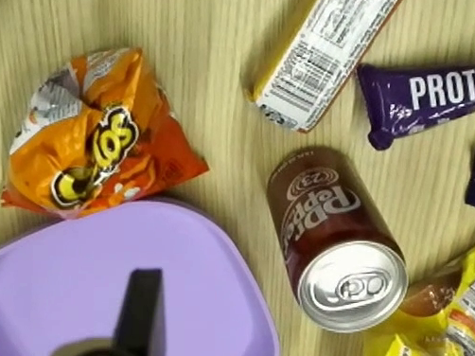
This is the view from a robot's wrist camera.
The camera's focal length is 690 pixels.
(1) Suppose a robot must pull the yellow snack bag at (451, 345), not push it, so it lines up with the image centre. Which side of the yellow snack bag at (451, 345) should the gripper hold, left or right?
1. left 2. right
Solution: 1. left
(2) Would turning the camera to the left make the dark red Dr Pepper can at (331, 228) drift toward the edge of the frame?
1. yes 2. no
Solution: 1. yes
(3) Would turning the camera right reduce the error in centring the dark red Dr Pepper can at (331, 228)?
1. no 2. yes
Solution: 2. yes
